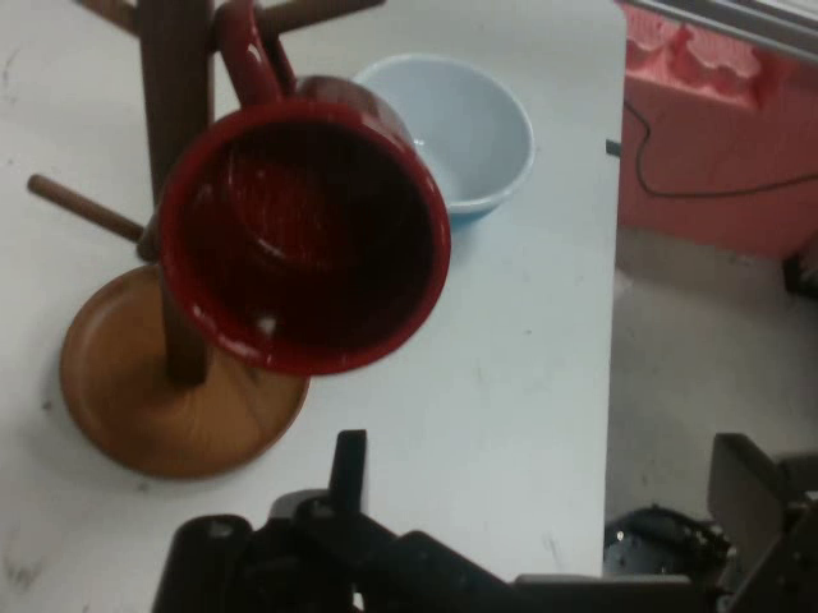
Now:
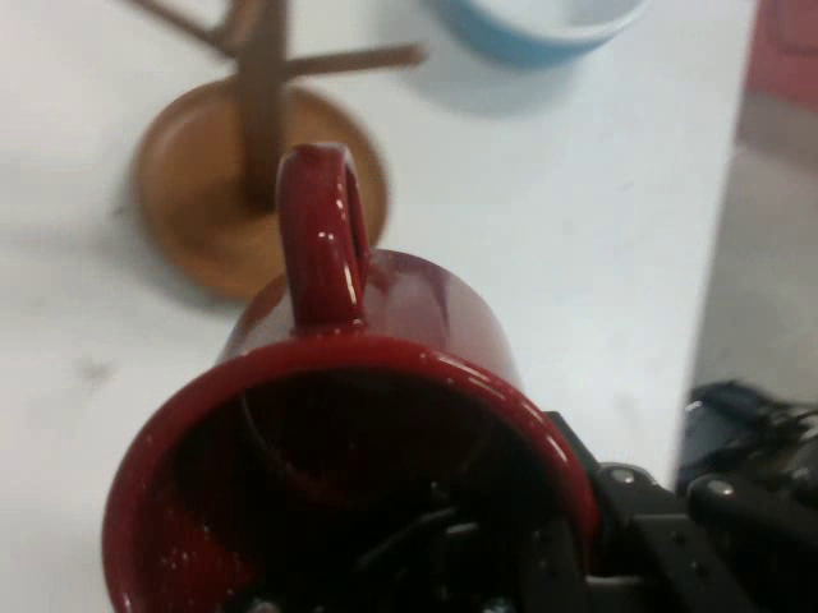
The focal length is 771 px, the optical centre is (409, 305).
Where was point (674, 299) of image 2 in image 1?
[585, 436]
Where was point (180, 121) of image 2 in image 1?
[106, 311]
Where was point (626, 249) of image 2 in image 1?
[537, 393]
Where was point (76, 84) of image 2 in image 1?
[0, 284]
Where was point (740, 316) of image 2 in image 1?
[652, 439]
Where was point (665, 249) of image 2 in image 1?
[571, 390]
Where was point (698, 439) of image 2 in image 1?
[630, 568]
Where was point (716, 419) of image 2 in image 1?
[643, 546]
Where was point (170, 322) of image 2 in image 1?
[100, 510]
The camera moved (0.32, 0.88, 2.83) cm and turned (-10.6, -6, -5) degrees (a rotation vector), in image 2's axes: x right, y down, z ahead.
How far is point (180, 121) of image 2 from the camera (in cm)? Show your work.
In image 1: (106, 311)
Lens distortion: small
With the camera's turn undone = (106, 311) rotated by (10.6, 6, 5) degrees = (198, 146)
Disparity in y = 146 - 121 = 25 px
Pixels from centre = 146 - 305 = -159 px
Depth = (focal length * move down - pixels from centre * move ahead) / disparity = (771 * 0.88 - (-159) * 2.83) / 25 = (678.48 - (-449.97)) / 25 = 1128.45 / 25 = 45.1 cm
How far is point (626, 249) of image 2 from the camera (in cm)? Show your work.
In image 1: (537, 393)
Lens distortion: small
With the camera's turn undone = (537, 393) rotated by (10.6, 6, 5) degrees = (619, 265)
Disparity in y = 265 - 249 = 16 px
Pixels from centre = 265 - 305 = -40 px
Depth = (focal length * move down - pixels from centre * move ahead) / disparity = (771 * 0.88 - (-40) * 2.83) / 16 = (678.48 - (-113.2)) / 16 = 791.68 / 16 = 49.5 cm
